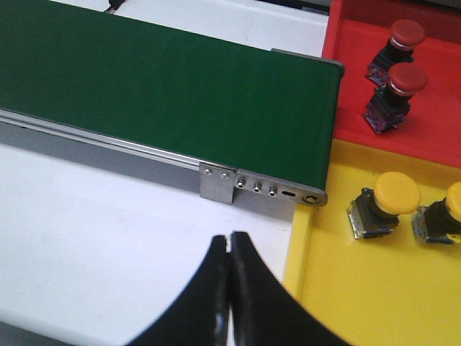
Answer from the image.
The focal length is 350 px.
1. The yellow tray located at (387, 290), left of the hand or right of it?
Relative to the gripper, the yellow tray is on the right.
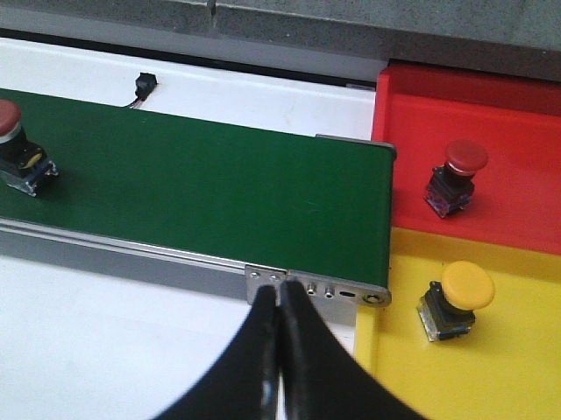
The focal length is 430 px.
2. The red button located at (466, 155), left of the hand or right of it?
Relative to the gripper, the red button located at (466, 155) is on the right.
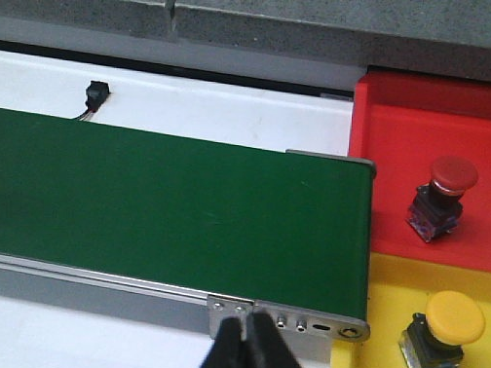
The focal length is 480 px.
3. The red button located at (455, 174), left of the hand or right of it?
Relative to the gripper, the red button located at (455, 174) is on the right.
